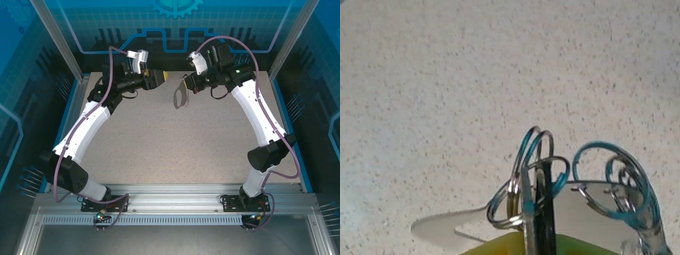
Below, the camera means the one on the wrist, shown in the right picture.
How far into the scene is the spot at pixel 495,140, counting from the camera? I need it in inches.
18.9 in
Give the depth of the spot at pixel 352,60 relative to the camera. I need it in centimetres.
59.8 cm
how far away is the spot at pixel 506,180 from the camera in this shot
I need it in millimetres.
459 mm
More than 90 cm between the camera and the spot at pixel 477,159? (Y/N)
N
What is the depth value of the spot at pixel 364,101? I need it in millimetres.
564 mm
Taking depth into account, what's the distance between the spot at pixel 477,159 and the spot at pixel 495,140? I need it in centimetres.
3.0 cm
